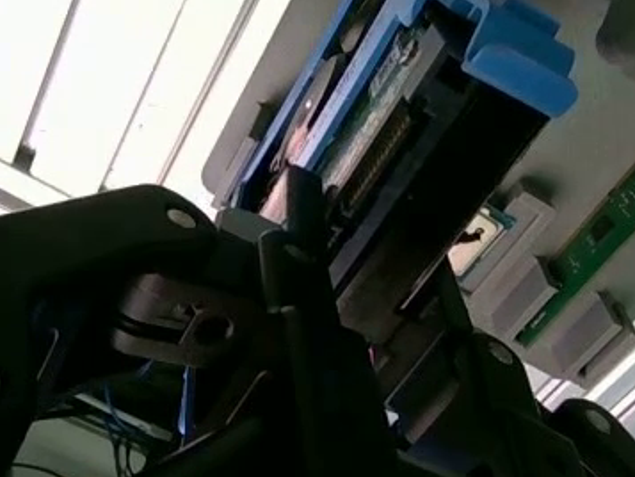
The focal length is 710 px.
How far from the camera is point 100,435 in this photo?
1.294 meters

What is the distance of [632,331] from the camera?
1.009ft

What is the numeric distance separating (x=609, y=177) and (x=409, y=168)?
0.633 feet

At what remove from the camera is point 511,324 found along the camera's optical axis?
0.309 m

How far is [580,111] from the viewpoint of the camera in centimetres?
28.6

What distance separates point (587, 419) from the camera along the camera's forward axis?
0.393ft

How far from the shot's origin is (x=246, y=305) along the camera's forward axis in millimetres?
109

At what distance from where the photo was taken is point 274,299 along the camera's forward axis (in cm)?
10.3

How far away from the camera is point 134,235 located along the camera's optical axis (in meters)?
0.101

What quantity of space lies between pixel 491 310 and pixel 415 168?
205 mm

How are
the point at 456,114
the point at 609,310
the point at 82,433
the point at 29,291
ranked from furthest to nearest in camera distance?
1. the point at 82,433
2. the point at 609,310
3. the point at 456,114
4. the point at 29,291

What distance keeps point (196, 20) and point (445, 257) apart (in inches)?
7.10

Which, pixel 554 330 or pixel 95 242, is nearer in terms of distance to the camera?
pixel 95 242

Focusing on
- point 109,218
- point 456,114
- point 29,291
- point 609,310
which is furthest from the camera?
point 609,310

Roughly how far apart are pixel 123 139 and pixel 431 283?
20.6cm

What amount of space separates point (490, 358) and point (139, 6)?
223 mm

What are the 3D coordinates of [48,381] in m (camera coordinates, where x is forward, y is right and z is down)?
(0.094, -0.037, 0.020)

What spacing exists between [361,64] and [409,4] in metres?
0.019

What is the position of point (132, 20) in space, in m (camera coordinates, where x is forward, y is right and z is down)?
(0.288, -0.075, -0.087)

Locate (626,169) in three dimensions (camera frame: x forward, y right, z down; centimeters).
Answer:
(29.7, 12.7, -2.8)

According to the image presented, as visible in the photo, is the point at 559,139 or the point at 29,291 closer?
the point at 29,291

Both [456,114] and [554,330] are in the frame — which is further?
[554,330]

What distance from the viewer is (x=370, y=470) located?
7.6cm
